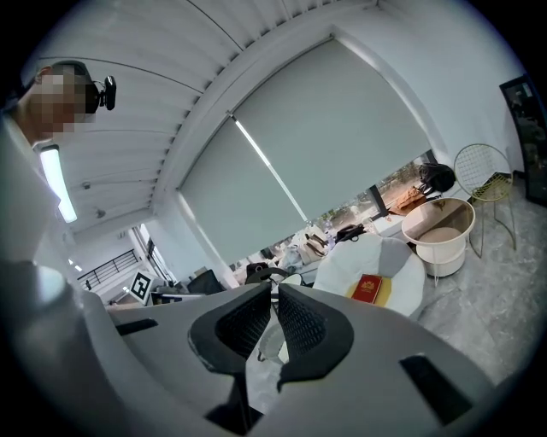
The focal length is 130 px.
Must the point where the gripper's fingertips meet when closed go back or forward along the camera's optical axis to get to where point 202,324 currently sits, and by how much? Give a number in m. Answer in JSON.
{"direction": "back", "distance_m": 0.058}

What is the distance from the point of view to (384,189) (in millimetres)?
1349

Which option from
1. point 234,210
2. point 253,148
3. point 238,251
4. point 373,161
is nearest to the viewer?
point 373,161

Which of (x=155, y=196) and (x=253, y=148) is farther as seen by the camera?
(x=155, y=196)

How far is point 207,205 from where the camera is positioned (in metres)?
1.992

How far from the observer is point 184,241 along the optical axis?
2234mm

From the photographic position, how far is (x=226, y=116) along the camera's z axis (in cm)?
141.4

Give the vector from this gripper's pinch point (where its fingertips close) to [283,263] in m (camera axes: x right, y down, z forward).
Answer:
(0.120, 0.477, 1.426)

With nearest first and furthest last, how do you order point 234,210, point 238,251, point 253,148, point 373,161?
point 373,161 < point 253,148 < point 234,210 < point 238,251

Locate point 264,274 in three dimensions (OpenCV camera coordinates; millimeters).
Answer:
(-113, 647, 1468)

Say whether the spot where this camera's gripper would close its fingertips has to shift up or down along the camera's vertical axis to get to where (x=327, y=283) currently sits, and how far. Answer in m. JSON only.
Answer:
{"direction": "down", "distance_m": 0.501}

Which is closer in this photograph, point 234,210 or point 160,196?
point 234,210

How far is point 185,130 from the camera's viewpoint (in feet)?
4.446

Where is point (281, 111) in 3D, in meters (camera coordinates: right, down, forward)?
(0.086, -1.237, 1.214)

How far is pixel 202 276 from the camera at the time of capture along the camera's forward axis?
61.23 inches

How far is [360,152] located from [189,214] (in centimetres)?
273.4

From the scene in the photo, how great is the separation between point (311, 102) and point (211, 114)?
48.86 inches

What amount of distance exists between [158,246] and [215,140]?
10.917 ft

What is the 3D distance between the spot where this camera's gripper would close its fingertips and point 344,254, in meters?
1.174

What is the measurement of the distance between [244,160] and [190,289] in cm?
191.2

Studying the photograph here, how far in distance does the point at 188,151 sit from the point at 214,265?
192.4cm

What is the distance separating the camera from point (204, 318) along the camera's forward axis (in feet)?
0.176

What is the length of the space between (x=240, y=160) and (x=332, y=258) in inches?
61.30

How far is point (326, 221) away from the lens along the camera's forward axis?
182.8 cm

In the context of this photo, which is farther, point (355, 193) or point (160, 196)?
point (160, 196)

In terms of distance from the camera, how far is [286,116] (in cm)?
121.7

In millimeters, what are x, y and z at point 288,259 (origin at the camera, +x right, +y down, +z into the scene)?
(172, 476, 1499)
